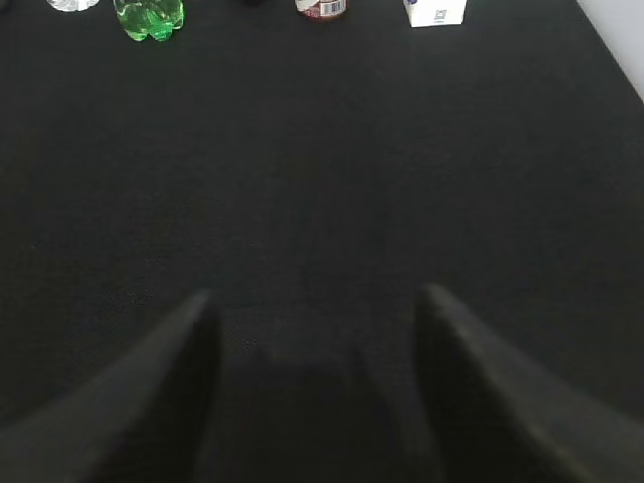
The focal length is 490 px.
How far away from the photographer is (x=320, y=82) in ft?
1.317

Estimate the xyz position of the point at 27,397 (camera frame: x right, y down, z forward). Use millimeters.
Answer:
(-149, 88, 251)

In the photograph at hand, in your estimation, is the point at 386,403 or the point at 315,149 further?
the point at 315,149

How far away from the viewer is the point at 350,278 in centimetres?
29.2

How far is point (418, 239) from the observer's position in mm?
309

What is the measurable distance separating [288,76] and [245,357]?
0.239 m

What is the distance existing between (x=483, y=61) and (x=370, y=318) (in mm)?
257

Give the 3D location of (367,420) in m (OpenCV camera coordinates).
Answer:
(0.021, 0.097, 0.245)

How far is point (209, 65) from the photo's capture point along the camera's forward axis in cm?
41.4

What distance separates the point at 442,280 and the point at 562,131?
0.163m

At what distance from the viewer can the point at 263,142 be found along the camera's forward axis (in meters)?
0.360

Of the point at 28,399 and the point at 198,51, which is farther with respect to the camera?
the point at 198,51

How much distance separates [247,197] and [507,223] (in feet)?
0.557

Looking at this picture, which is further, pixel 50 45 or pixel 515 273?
pixel 50 45

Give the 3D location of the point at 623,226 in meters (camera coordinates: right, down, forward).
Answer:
(0.188, 0.002, 0.314)

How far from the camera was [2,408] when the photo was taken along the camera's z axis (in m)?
0.248

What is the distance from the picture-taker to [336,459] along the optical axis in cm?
23.3

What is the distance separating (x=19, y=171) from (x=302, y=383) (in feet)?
0.819

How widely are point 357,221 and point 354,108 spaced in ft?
0.359

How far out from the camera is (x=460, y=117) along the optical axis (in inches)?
14.78

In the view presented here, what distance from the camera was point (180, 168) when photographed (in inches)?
13.59
